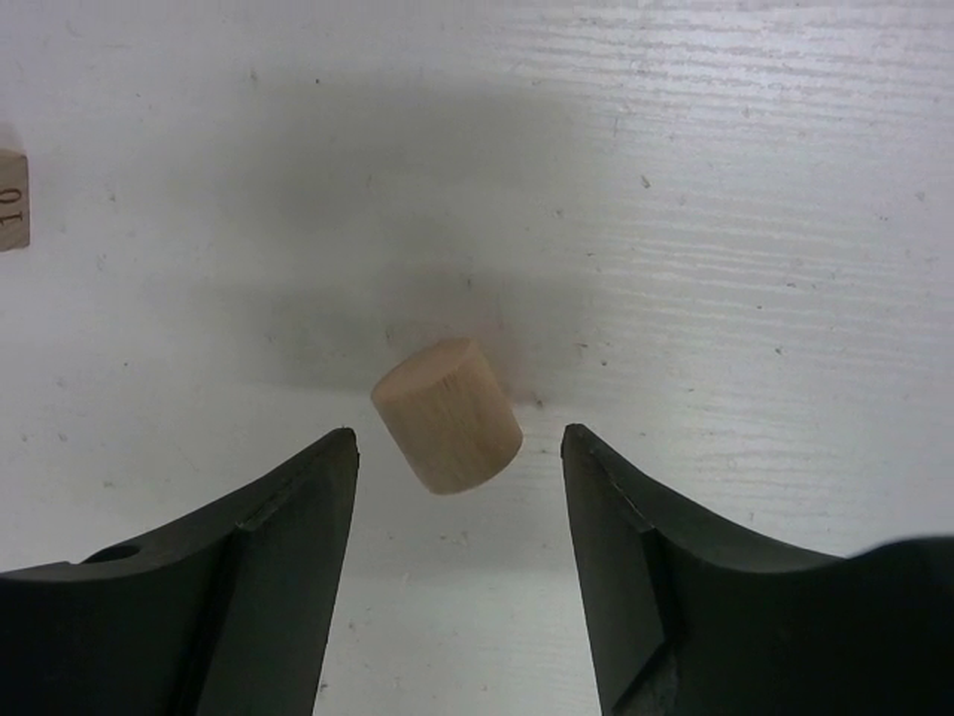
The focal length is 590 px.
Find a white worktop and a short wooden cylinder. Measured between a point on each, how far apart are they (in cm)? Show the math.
White worktop: at (716, 179), depth ≈ 13.8 cm
Short wooden cylinder: at (447, 413), depth ≈ 14.4 cm
Gap across the image ≈ 8.4 cm
Depth gap = 14.4 - 13.8 = 0.6 cm
Straight-line distance = sqrt(gap across the image^2 + depth gap^2) = sqrt(8.4^2 + 0.6^2) = 8.4 cm
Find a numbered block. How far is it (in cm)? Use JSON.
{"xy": [12, 197], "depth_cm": 14.9}
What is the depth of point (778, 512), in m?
0.170
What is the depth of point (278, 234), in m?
0.152
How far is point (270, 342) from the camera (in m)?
0.164
